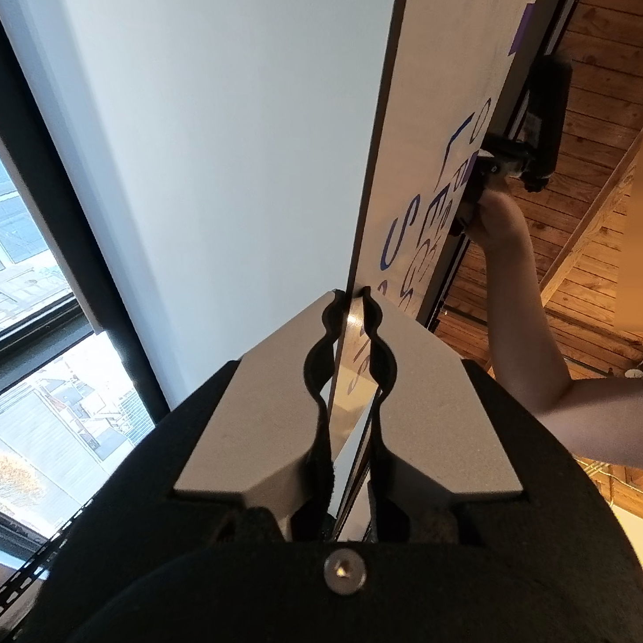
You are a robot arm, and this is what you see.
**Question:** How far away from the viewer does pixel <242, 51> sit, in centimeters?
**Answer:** Close to 33.7 cm.

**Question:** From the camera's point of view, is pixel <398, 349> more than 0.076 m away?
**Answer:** yes

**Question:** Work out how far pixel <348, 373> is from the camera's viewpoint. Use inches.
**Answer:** Roughly 7.5 in.

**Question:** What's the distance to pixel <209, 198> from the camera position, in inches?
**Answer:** Somewhere near 18.7 in.

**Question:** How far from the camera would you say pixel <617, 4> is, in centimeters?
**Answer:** It's 187.9 cm away.

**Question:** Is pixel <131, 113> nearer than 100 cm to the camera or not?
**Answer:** yes

